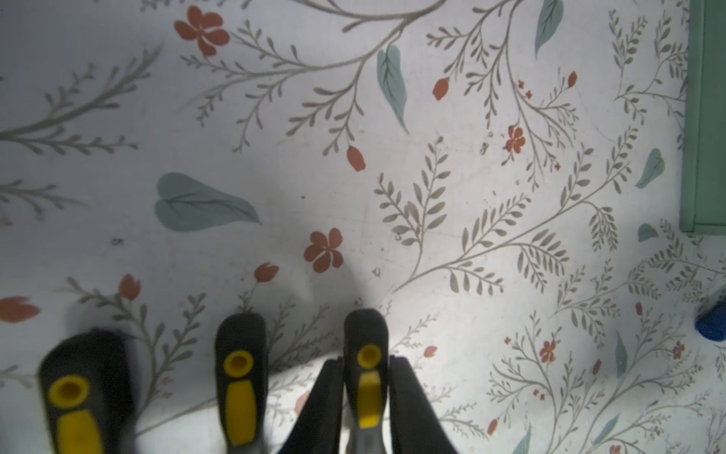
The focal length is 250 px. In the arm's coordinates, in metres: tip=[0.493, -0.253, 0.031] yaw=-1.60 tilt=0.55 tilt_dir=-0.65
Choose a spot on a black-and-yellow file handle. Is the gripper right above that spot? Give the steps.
Black-and-yellow file handle: pixel (240, 342)
Spot straight below the gripper: (362, 370)
Error right in the image ≈ -0.042 m
Error up in the image ≈ 0.018 m
Image right, in the arm's axes = (cos(yaw), sin(yaw)) = (cos(-1.60), sin(-1.60)) = (-0.029, -1.000)
Image up, in the arm's axes = (-sin(yaw), cos(yaw)) = (1.000, -0.029)
Move = error right × image right + error up × image up = -0.042 × (-0.029, -1.000) + 0.018 × (1.000, -0.029) = (0.019, 0.041) m
Goal = tip + move = (0.493, -0.253) + (0.019, 0.041) = (0.512, -0.212) m
Distance to move = √(0.019² + 0.041²) = 0.045 m
Lined up (within 0.02 m)? 0.045 ≥ 0.02, so no
